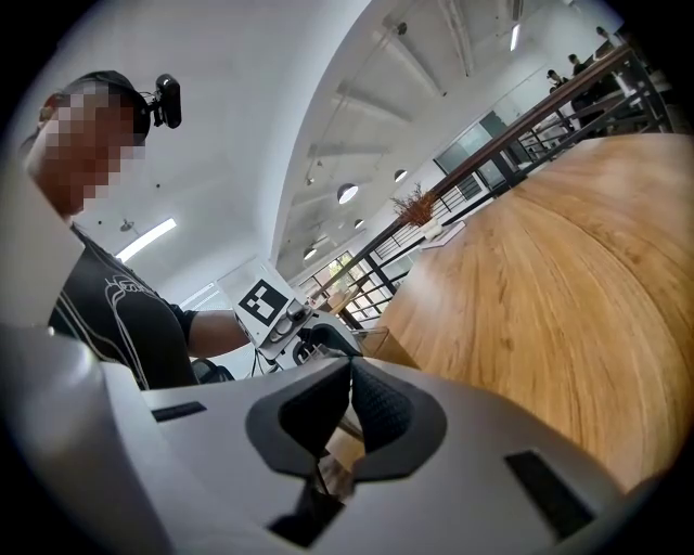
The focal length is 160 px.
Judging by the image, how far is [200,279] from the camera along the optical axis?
8.157 ft

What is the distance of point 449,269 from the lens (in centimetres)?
43.2

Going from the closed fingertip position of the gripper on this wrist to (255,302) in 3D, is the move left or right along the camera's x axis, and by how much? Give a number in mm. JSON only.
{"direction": "left", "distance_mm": 125}

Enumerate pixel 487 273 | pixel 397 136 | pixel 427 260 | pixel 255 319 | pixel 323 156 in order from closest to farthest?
pixel 255 319, pixel 487 273, pixel 427 260, pixel 323 156, pixel 397 136

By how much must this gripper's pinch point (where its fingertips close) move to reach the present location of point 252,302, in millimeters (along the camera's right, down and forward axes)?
(-129, -17, 103)

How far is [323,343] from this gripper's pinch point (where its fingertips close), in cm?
19.7

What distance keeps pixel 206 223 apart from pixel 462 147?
868.3cm

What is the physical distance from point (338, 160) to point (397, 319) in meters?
4.884

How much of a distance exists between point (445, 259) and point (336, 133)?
14.101 ft

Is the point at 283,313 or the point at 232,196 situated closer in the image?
the point at 283,313

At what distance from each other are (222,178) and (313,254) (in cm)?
401.1

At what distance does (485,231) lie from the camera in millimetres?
432

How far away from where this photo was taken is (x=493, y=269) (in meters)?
0.273

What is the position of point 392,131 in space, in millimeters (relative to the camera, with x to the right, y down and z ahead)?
(1338, -4492, 3954)

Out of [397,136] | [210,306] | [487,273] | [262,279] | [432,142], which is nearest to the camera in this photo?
[262,279]

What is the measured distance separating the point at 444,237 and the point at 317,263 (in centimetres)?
611.7

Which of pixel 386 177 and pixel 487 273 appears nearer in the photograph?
pixel 487 273

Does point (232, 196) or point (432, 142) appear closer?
point (232, 196)

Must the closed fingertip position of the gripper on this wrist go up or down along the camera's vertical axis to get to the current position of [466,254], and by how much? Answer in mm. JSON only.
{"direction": "up", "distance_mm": 122}

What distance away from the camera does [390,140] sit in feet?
14.067

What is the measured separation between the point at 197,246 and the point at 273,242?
168.3 centimetres

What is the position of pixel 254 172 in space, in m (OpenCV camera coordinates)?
(-1.448, -1.609, 2.055)

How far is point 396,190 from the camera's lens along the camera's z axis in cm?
672.1

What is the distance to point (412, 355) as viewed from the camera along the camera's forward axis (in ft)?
0.886

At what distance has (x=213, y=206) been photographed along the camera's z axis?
8.362ft

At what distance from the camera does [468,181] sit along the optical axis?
200.35 inches

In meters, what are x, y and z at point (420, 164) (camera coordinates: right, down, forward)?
(3.077, -4.867, 5.865)
